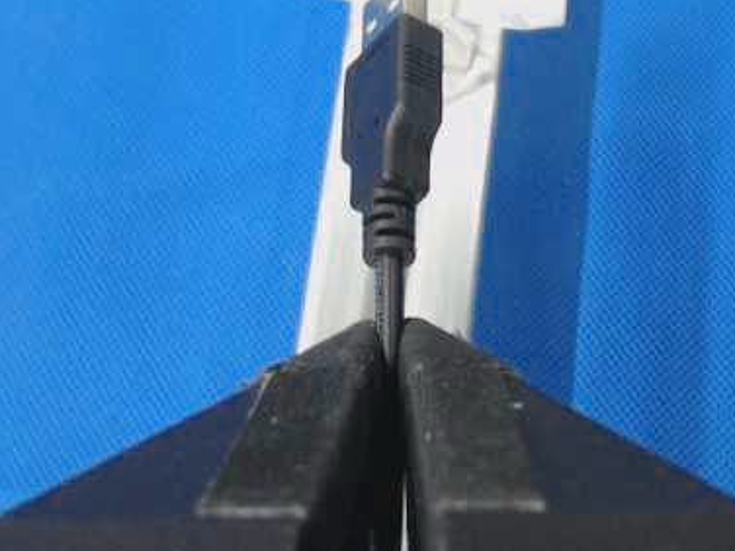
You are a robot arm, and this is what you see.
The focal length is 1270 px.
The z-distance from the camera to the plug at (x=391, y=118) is 149 mm.
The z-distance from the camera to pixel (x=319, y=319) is 217 mm.
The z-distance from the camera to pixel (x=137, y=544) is 88 mm.
